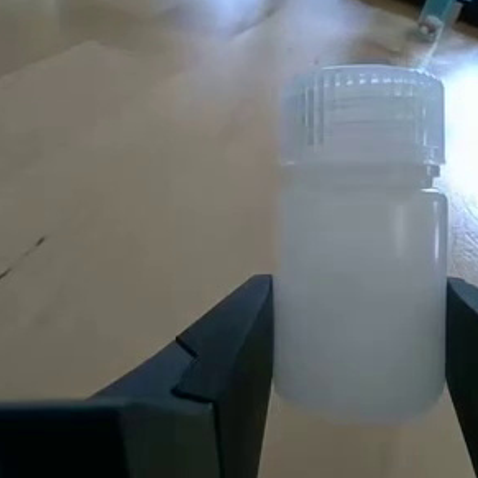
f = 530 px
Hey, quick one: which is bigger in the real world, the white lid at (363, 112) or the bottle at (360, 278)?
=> The bottle.
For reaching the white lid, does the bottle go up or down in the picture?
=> Up.
